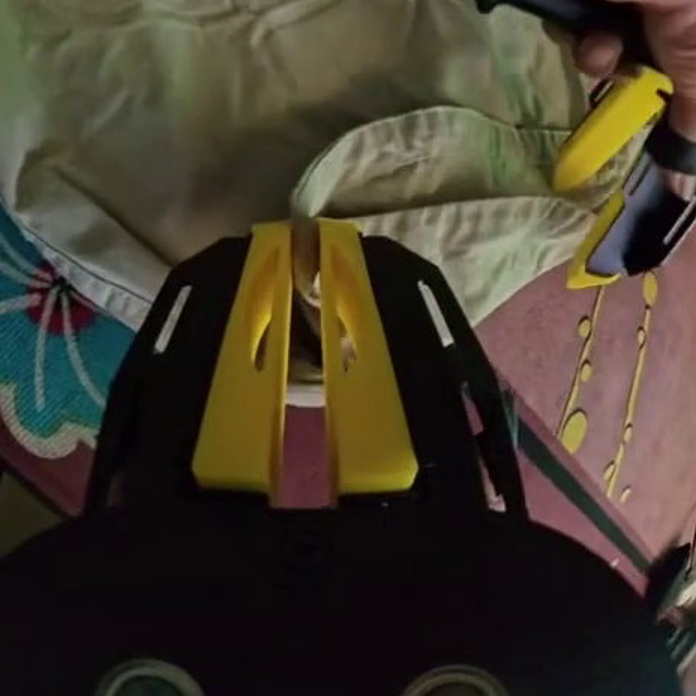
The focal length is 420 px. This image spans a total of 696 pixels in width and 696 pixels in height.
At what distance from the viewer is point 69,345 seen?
0.17 m

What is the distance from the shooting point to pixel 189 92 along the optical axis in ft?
0.55

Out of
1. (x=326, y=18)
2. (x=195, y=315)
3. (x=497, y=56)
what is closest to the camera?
(x=195, y=315)

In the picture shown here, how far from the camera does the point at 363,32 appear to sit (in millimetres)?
202

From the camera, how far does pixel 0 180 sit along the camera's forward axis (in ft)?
0.45

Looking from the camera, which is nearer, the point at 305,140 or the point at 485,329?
the point at 305,140

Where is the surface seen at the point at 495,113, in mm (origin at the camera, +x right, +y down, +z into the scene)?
(104, -150, 244)

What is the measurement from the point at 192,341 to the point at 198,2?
0.20m

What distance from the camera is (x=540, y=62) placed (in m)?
0.27

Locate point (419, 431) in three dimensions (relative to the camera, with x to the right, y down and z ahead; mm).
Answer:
(12, 14, 73)

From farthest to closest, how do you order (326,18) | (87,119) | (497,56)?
1. (497,56)
2. (326,18)
3. (87,119)

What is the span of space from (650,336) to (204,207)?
1.372ft

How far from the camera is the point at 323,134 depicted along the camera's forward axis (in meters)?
0.20

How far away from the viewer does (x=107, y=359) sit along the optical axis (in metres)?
0.18

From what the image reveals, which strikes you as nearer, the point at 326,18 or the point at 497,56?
the point at 326,18

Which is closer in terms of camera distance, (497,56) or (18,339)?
(18,339)

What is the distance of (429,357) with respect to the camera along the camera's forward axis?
8.3cm

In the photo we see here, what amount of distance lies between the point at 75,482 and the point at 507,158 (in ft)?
1.04

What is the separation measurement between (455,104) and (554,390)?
0.22 m

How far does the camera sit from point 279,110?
0.19 metres

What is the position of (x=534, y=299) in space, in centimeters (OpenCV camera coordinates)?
(13.0, -2.9, 28.0)

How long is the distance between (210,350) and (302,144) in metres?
0.15

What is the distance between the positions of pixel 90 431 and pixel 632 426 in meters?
0.44
